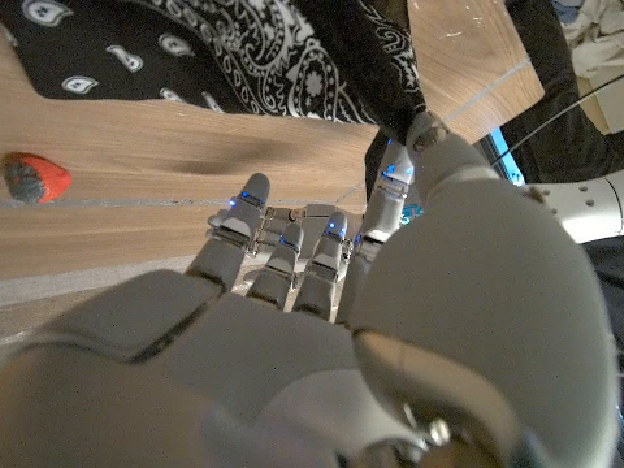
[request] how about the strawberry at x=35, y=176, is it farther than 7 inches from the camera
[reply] Yes
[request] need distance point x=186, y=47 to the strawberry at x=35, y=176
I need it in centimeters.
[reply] About 19.2 centimeters
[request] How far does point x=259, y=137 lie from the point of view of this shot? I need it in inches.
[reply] About 15.9 inches
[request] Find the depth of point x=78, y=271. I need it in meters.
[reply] About 0.605 meters
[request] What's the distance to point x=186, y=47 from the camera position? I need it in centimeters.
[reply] About 25.8 centimeters
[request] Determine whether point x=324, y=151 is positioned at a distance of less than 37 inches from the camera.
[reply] Yes
